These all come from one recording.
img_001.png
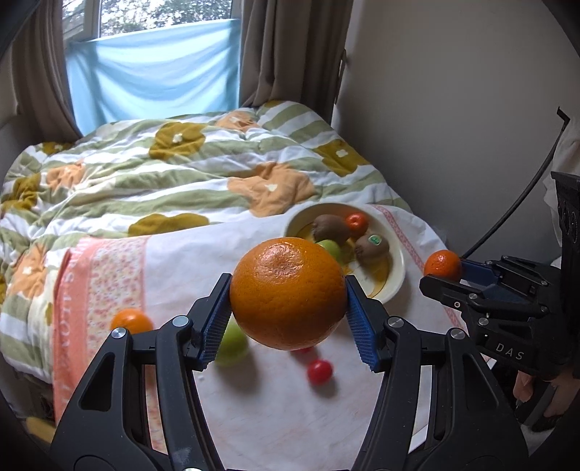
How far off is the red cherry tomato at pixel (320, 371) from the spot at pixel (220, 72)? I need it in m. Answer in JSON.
{"value_m": 1.480}
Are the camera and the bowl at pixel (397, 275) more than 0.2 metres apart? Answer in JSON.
{"value": true}
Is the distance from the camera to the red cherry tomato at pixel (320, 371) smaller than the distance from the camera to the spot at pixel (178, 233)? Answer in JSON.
{"value": true}
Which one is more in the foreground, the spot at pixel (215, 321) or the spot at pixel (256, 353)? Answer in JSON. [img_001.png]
{"value": "spot at pixel (215, 321)"}
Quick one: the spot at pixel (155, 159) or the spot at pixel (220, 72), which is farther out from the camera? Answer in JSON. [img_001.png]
{"value": "spot at pixel (220, 72)"}
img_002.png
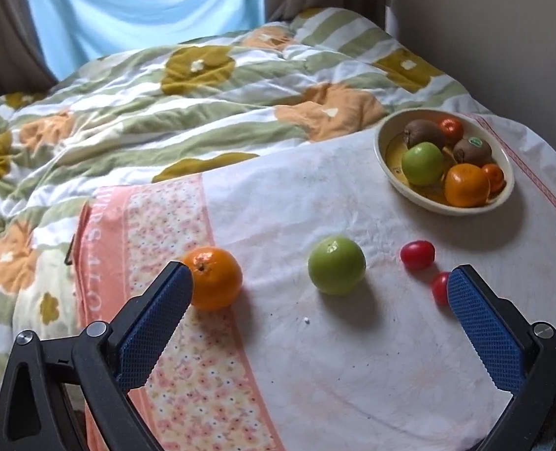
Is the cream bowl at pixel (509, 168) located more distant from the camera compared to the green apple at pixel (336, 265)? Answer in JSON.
{"value": true}
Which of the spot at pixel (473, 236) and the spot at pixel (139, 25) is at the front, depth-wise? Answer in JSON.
{"value": "spot at pixel (473, 236)"}
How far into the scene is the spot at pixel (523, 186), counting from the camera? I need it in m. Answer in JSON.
{"value_m": 0.329}
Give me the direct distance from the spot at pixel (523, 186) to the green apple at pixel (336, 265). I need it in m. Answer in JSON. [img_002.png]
{"value_m": 0.319}
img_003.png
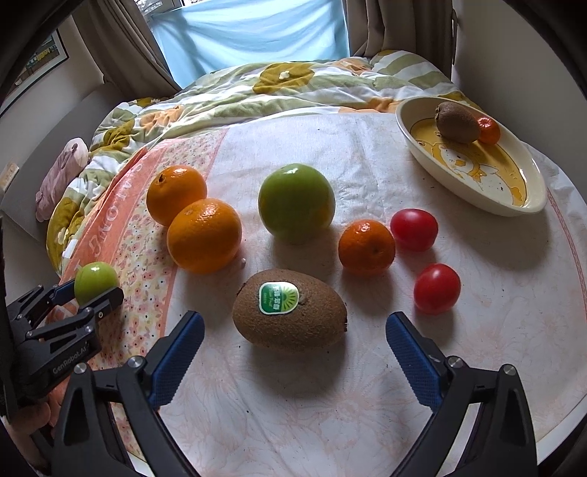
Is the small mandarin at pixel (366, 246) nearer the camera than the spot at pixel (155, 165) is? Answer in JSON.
{"value": true}
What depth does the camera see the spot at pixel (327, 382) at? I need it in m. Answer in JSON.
{"value_m": 0.119}
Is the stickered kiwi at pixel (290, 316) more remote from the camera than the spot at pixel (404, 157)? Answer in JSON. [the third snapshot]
{"value": false}
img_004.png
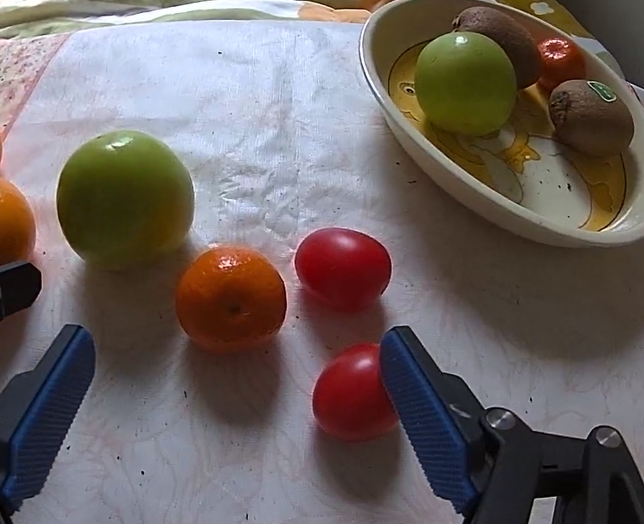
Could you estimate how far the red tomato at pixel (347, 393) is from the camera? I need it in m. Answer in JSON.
{"value_m": 0.125}
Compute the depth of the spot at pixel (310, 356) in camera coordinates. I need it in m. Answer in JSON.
{"value_m": 0.152}
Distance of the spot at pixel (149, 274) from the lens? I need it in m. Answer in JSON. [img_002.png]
{"value_m": 0.310}
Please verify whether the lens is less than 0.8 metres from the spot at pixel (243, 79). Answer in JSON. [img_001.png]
{"value": false}
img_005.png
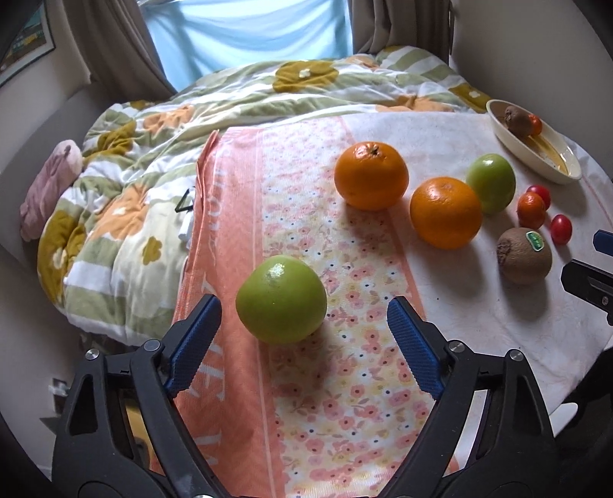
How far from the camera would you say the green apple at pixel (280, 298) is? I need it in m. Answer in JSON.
{"value_m": 0.115}
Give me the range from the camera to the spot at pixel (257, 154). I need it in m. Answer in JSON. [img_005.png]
{"value_m": 0.260}
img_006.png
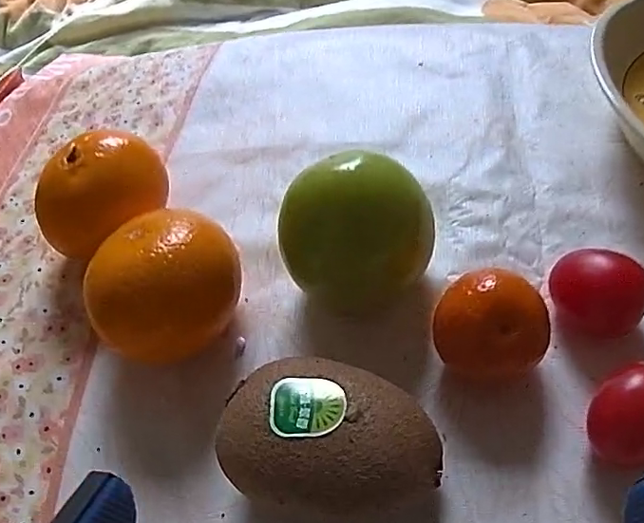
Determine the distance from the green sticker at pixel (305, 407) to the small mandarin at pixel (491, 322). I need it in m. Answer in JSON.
{"value_m": 0.059}
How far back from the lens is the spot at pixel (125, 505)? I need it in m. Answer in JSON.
{"value_m": 0.104}
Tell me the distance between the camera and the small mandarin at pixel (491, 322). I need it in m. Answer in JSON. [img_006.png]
{"value_m": 0.165}
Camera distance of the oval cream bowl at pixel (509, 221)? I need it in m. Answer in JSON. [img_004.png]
{"value_m": 0.160}
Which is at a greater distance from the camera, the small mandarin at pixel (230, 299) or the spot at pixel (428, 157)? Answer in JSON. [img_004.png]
{"value": "spot at pixel (428, 157)"}
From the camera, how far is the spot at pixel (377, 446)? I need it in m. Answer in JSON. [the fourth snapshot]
{"value_m": 0.139}
